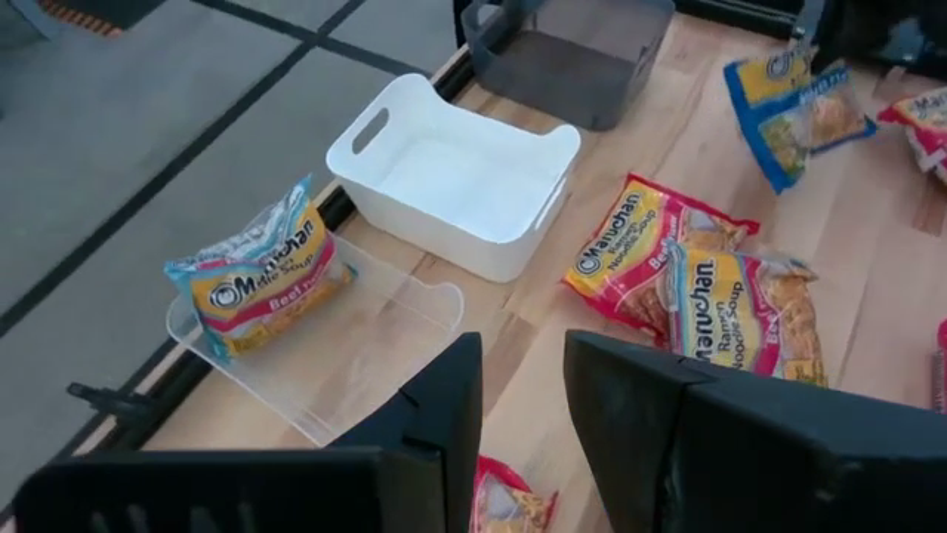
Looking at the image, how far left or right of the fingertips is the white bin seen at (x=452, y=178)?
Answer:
Left by 0.039 m
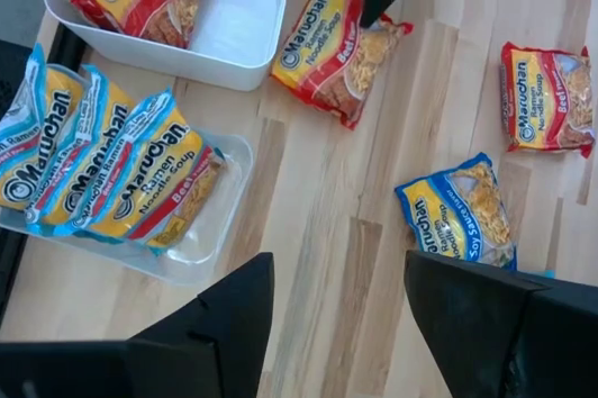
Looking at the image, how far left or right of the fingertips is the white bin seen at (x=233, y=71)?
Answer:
Left by 0.079 m
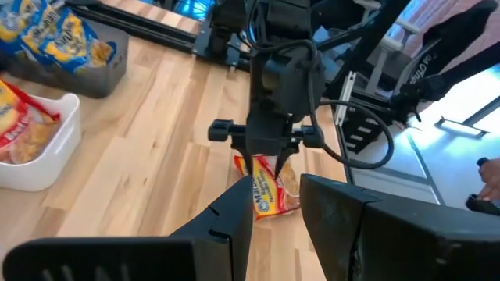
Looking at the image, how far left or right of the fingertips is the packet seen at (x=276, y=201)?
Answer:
Right by 0.032 m
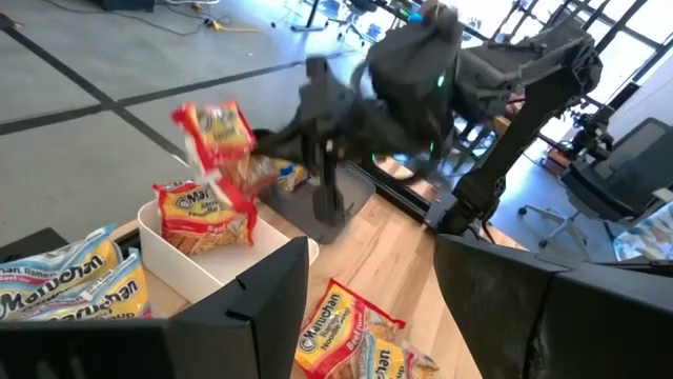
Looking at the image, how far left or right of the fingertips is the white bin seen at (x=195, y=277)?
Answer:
Left by 0.175 m
